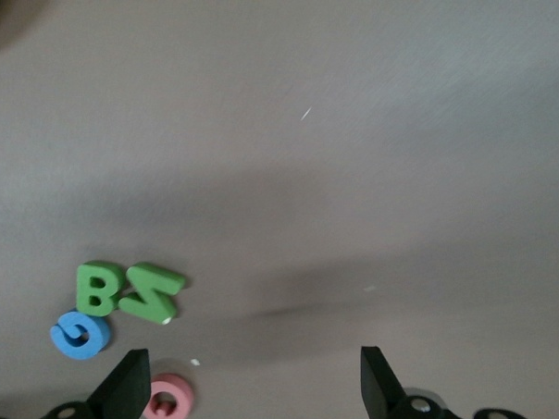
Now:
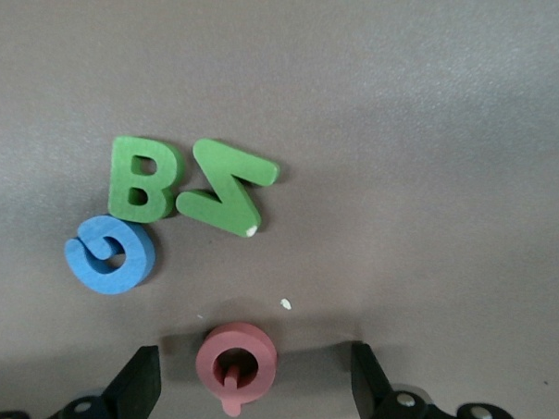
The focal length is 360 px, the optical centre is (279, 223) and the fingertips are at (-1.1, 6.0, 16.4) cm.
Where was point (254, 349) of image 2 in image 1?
[175, 392]
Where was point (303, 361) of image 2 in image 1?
[212, 396]
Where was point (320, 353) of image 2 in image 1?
[221, 392]
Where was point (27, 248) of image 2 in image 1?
[25, 329]
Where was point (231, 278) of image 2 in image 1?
[159, 347]
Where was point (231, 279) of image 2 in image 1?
[159, 347]
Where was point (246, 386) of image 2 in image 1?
[171, 415]
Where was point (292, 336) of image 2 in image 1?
[202, 381]
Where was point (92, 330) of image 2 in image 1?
[70, 380]
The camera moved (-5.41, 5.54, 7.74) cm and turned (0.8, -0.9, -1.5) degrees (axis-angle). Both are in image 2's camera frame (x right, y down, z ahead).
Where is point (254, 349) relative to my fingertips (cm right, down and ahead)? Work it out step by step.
Same point in image 1: (175, 392)
Lens distortion: small
Corrected for the turn = (175, 392) rotated by (-0.8, 0.9, 1.5) degrees = (176, 395)
Shift in x = 176 - 254 = -78 px
Pixels from centre = 176 - 279 = -103 px
Depth = (focal length · move right - pixels from centre · move ahead) / shift = (360 · (-5.41) - (-103) · 7.74) / (-78) = (-1947.6 - (-797.22)) / (-78) = -1150.38 / (-78) = 14.7 cm
Right of the camera = (x - centre x) · depth / focal length = (254 - 279) · 14.7 / 360 = -1.0 cm
Down from the camera = (y - centre y) · depth / focal length = (349 - 223) · 14.7 / 360 = 5.1 cm
From the fingertips = (right, down, depth) - fingertips = (-1.0, 5.1, 14.7) - (-1.1, 6.0, 16.4) = (0.1, -0.9, -1.7) cm
Between the fingers? yes
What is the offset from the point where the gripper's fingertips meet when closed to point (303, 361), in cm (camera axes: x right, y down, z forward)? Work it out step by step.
Same point in image 1: (212, 396)
Lens distortion: small
Corrected for the turn = (212, 396) rotated by (-0.8, 0.9, 1.5) degrees = (213, 400)
Shift in x = 213 - 303 = -90 px
Pixels from centre = 213 - 279 = -66 px
Depth = (focal length · move right - pixels from centre · move ahead) / shift = (360 · (-5.41) - (-66) · 7.74) / (-90) = (-1947.6 - (-510.84)) / (-90) = -1436.76 / (-90) = 16.0 cm
Right of the camera = (x - centre x) · depth / focal length = (303 - 279) · 16.0 / 360 = 1.1 cm
Down from the camera = (y - centre y) · depth / focal length = (361 - 223) · 16.0 / 360 = 6.1 cm
From the fingertips = (right, down, depth) - fingertips = (1.1, 6.1, 16.0) - (-1.1, 6.0, 16.4) = (2.2, 0.1, -0.4) cm
Between the fingers? maybe
